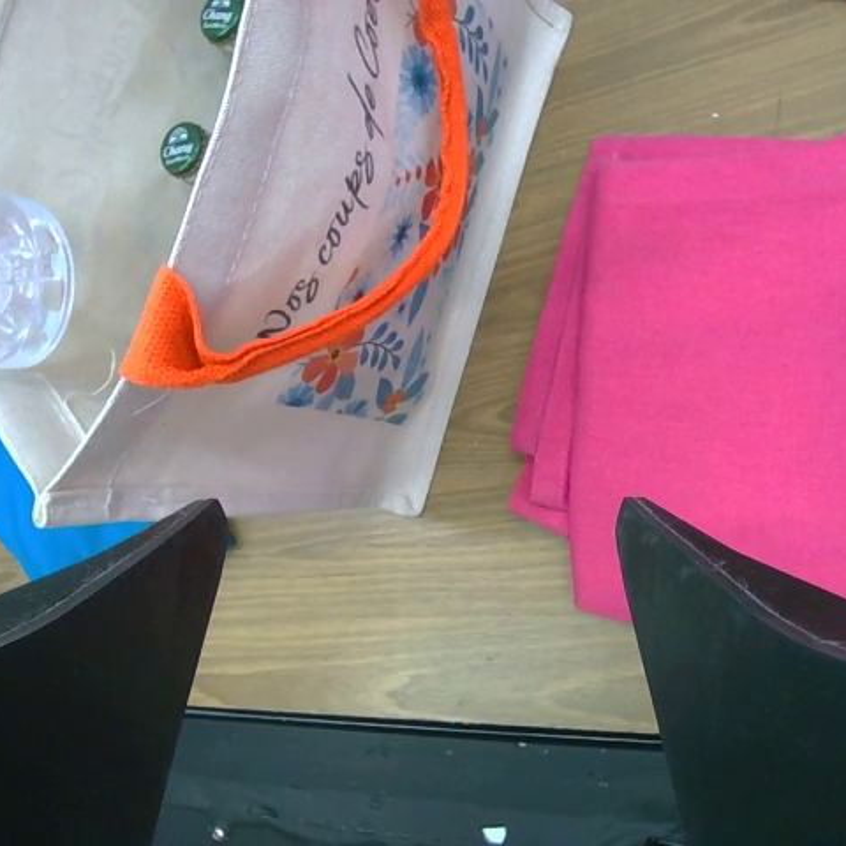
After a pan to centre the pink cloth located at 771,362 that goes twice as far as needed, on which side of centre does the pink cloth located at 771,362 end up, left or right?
Left.
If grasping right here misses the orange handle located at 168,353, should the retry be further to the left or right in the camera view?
Left.
